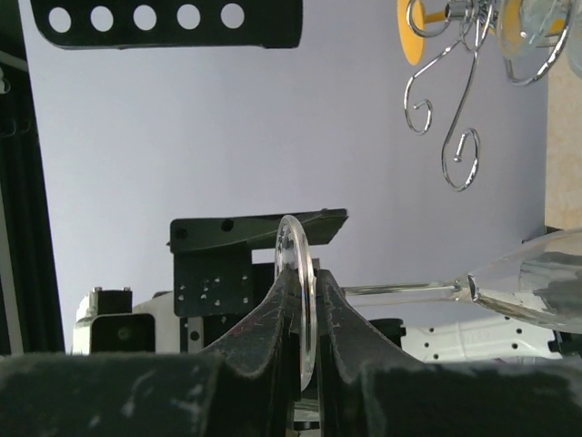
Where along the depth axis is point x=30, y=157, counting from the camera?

222.6cm.

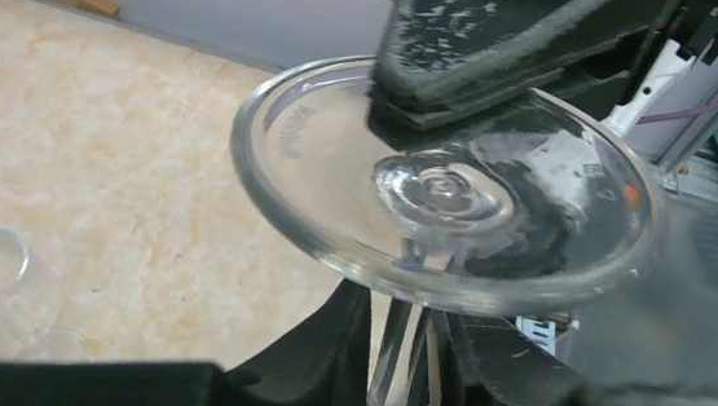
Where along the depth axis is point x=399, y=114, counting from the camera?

9.8cm.

